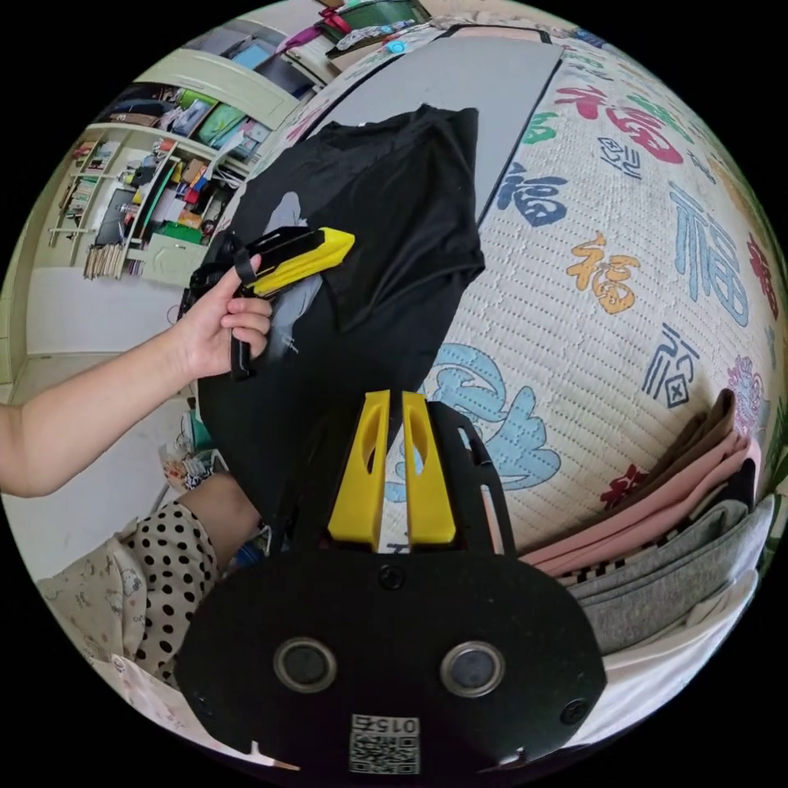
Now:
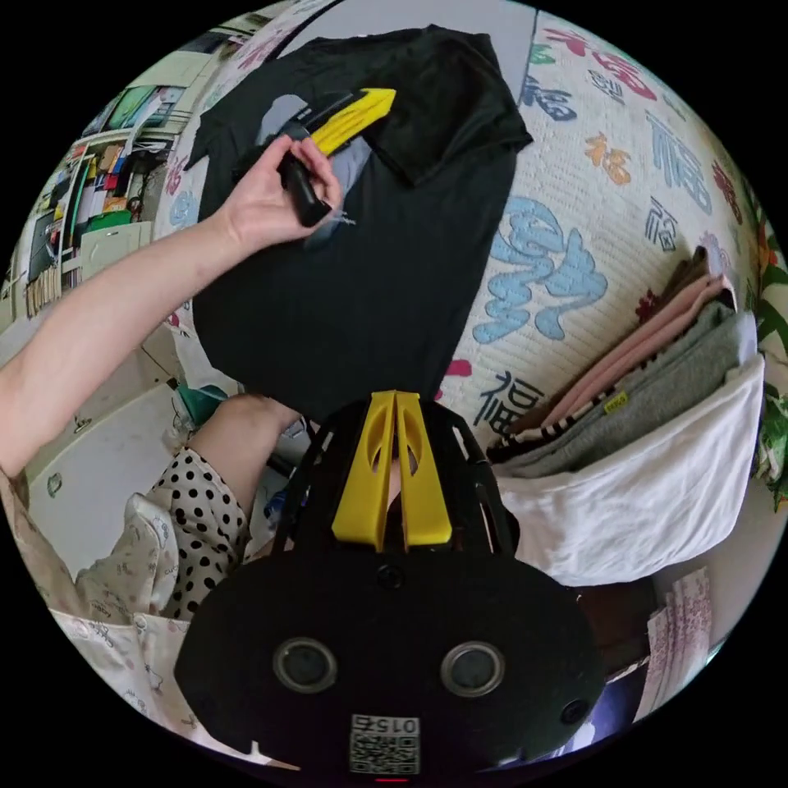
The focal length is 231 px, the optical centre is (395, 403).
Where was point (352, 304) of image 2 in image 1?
[286, 429]
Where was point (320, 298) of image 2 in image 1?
[267, 413]
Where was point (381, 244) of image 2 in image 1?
[311, 382]
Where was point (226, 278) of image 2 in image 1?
hidden
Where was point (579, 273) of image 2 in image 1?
[517, 450]
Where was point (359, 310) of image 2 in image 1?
[290, 437]
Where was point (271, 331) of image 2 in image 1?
[236, 422]
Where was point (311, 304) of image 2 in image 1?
[261, 415]
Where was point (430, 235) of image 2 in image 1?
[349, 385]
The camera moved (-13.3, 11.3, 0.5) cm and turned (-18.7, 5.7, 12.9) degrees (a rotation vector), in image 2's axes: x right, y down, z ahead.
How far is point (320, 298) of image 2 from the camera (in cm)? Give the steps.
Match in image 1: (267, 413)
Lens distortion: too large to triangulate
Estimated depth: about 31.0 cm
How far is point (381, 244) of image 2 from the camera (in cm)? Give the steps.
Match in image 1: (311, 382)
Lens distortion: too large to triangulate
Estimated depth: about 25.4 cm
